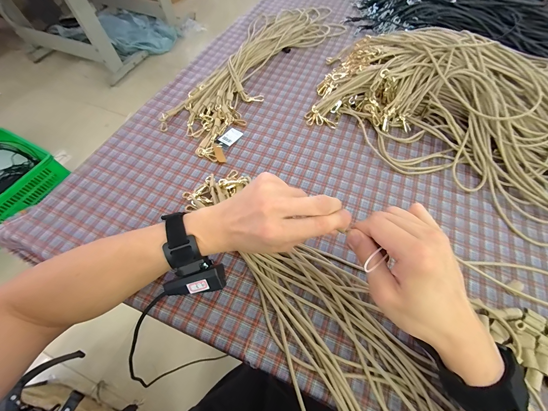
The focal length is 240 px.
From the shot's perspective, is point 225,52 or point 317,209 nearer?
point 317,209

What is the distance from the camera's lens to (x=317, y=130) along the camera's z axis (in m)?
0.472

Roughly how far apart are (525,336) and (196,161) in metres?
0.521

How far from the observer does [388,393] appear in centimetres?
26.5

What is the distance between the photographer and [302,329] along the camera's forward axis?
0.292m

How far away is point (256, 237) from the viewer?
0.757ft

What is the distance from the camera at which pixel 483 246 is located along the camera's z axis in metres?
0.348

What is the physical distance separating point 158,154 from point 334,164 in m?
0.325

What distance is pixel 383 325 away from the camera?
29.7 centimetres

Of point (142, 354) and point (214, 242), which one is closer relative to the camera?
point (214, 242)

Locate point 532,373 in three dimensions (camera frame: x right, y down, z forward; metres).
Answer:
(0.289, 0.188, 0.267)

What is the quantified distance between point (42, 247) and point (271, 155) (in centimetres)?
38.1

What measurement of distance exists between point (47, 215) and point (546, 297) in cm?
72.0

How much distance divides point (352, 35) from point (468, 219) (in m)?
0.563

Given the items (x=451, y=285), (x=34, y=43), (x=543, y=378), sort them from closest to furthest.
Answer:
(x=451, y=285) < (x=543, y=378) < (x=34, y=43)

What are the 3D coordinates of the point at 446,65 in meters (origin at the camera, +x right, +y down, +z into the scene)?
(0.298, -0.241, 0.411)

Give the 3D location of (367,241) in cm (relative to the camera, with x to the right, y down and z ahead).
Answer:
(9.1, 3.4, 23.0)

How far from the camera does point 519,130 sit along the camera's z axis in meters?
0.397

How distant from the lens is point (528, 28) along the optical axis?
22.23 inches

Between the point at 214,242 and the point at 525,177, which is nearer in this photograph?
the point at 214,242

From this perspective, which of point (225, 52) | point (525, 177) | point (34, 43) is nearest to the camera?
point (525, 177)

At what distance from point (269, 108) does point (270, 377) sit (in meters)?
0.513

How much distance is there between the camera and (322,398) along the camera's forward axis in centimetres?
26.4
